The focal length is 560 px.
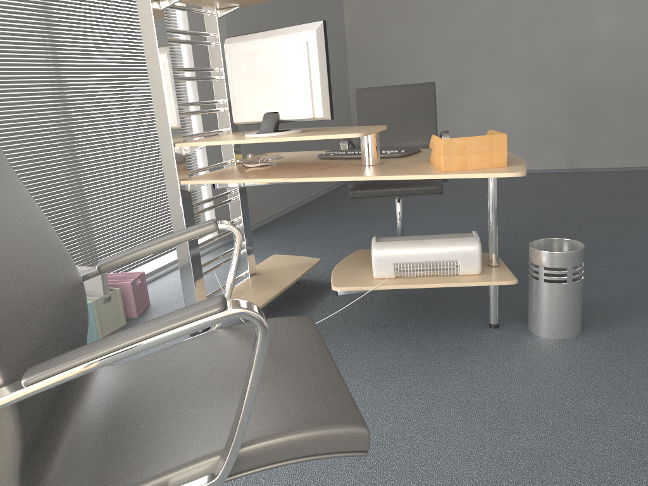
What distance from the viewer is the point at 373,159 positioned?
7.61 ft

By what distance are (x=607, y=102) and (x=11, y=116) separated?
5.38 metres

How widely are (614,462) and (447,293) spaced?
1388 millimetres

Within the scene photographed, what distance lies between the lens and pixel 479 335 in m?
2.37

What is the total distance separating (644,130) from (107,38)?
5077mm

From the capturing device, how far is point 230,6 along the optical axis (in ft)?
8.40

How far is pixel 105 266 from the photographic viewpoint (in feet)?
3.97

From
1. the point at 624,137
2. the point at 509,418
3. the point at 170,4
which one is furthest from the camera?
the point at 624,137

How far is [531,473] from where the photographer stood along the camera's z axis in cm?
152

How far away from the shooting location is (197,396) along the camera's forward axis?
1.02m

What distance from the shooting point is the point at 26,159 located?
277 centimetres

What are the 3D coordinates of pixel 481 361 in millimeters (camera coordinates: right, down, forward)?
(602, 452, 2149)

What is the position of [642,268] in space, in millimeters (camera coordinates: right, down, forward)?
(1685, 136, 2968)

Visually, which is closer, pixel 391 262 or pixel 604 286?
pixel 391 262

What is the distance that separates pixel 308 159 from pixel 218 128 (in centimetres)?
166

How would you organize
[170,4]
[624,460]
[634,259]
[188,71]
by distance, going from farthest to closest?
[634,259] > [188,71] > [170,4] > [624,460]

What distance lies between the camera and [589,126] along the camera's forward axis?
5824 millimetres

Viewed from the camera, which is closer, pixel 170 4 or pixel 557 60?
pixel 170 4

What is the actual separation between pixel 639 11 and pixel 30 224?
19.8 ft

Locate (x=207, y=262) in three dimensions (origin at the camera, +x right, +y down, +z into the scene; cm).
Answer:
(-55, 9, 266)

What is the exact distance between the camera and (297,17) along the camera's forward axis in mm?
5348

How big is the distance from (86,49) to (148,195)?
0.93 metres

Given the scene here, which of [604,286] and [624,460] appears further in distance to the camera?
[604,286]
